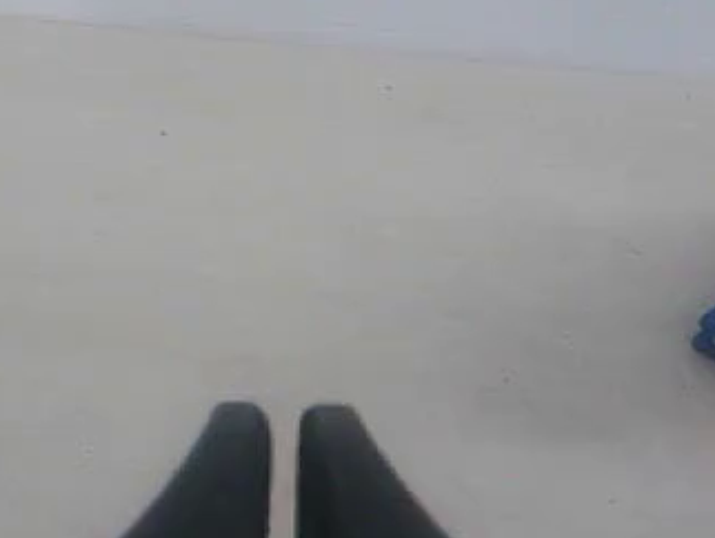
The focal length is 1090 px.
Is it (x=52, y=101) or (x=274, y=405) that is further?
(x=52, y=101)

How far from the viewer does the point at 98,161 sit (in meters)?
0.54

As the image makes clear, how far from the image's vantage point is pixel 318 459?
0.340 feet

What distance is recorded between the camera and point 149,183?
531 mm

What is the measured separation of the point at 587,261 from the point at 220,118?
0.702ft

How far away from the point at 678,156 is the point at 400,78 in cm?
16.8

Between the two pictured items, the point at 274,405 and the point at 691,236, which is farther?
the point at 691,236

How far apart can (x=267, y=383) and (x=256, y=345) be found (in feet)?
0.07

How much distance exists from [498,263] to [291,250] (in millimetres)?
95

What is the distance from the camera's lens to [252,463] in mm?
101

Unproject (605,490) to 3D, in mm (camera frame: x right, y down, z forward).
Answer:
(87, 78, 394)

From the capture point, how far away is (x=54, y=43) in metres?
0.66

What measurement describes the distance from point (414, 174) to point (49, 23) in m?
0.27

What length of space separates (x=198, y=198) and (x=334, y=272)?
0.09 meters

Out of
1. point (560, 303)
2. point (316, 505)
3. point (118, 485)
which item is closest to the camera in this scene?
point (316, 505)

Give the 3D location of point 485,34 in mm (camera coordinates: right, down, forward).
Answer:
(80, -147, 685)

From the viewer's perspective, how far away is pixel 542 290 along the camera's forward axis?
493 mm

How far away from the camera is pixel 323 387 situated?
0.42 m

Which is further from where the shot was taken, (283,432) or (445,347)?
(445,347)

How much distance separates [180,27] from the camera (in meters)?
0.68

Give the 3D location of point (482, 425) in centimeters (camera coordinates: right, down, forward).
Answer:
(4.7, 5.8, 41.4)

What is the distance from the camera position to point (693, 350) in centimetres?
46.9

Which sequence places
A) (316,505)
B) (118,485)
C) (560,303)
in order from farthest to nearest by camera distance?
(560,303) → (118,485) → (316,505)
